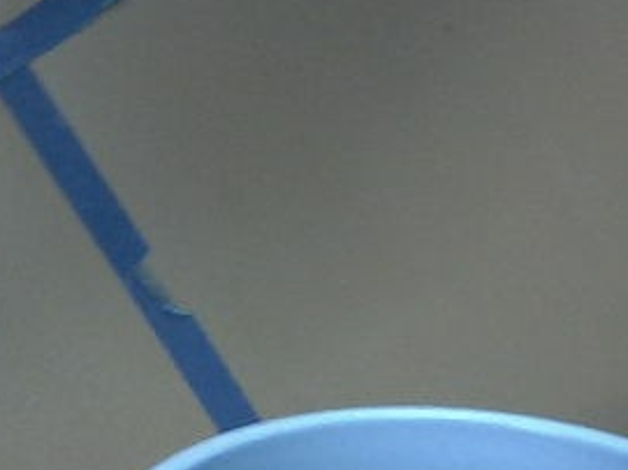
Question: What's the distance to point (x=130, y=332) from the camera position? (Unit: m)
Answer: 0.247m

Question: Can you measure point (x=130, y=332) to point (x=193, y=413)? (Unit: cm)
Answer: 2.4cm

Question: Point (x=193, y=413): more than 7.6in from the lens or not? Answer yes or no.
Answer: yes

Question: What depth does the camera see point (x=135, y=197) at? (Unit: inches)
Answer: 9.6in

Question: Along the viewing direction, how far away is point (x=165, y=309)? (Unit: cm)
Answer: 24.6cm

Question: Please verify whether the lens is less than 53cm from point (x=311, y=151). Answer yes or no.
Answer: yes

